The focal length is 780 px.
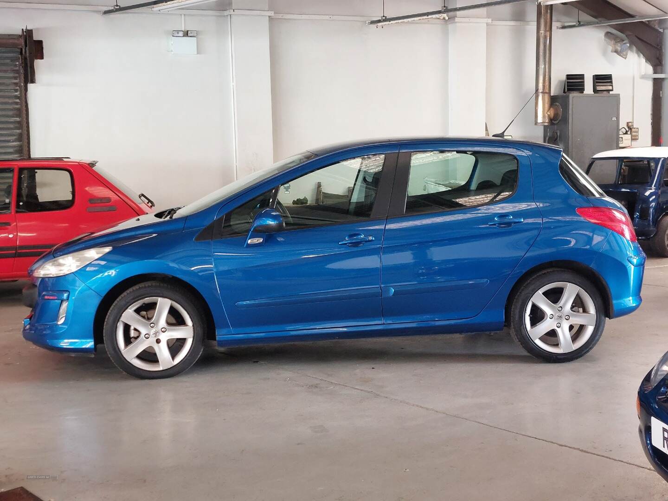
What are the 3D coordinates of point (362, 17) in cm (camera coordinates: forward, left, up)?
(1273, -47, 382)

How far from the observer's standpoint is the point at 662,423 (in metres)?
2.72

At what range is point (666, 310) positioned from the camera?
666 centimetres

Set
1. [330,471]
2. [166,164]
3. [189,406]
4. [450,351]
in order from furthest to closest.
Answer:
[166,164] > [450,351] > [189,406] > [330,471]

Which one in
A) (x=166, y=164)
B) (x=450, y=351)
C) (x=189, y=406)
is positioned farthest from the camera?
(x=166, y=164)

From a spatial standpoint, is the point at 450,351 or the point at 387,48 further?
the point at 387,48

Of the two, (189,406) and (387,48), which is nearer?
(189,406)

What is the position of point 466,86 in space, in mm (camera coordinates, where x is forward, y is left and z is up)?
(13180, -2250, 2793)

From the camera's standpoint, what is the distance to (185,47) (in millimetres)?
11461

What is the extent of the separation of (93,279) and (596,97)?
11.4m

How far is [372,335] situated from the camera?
193 inches

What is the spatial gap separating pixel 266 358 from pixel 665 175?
662 centimetres

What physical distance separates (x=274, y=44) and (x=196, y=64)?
1.34m

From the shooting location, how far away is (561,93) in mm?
14320

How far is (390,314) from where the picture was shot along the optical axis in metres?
4.86

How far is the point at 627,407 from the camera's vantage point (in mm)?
4203

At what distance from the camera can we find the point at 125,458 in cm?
358

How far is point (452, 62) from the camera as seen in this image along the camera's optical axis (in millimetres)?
13172

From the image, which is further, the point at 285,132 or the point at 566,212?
the point at 285,132

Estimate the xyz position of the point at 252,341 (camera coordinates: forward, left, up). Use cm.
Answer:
(482, 51, -57)

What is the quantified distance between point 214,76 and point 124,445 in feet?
28.7

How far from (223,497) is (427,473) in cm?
87

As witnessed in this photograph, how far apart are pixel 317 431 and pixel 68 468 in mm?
1180
